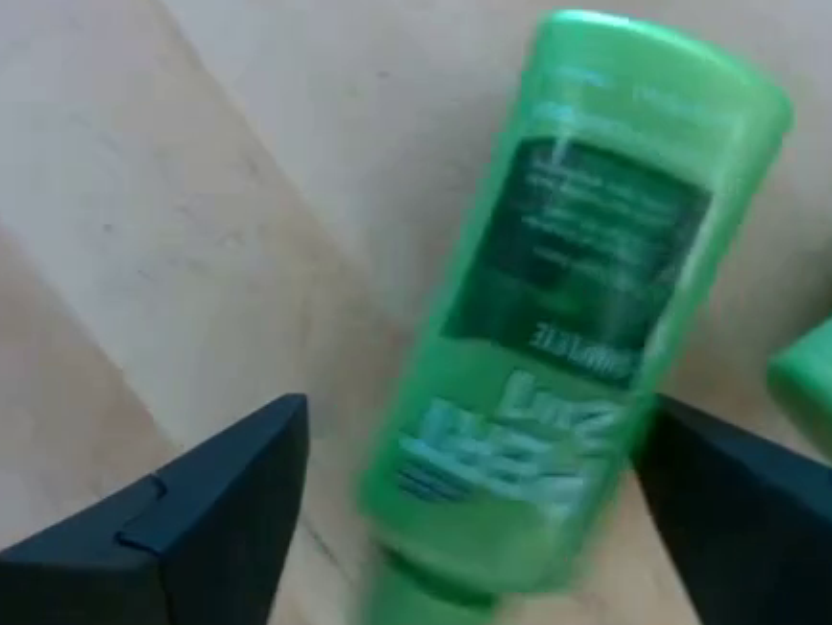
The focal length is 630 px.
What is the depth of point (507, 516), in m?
0.08
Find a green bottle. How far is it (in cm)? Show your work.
Location: (574, 305)
Endpoints: (431, 311), (654, 399)
Span in pixels = sqrt((654 - 431)**2 + (399 - 311)**2) = 240 px
Real span ~ 3.2 cm
Depth = focal length * real span / span in pixels = 630 * 3.2 / 240 = 8.4 cm
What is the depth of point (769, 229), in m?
0.11
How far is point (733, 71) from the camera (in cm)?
7.8
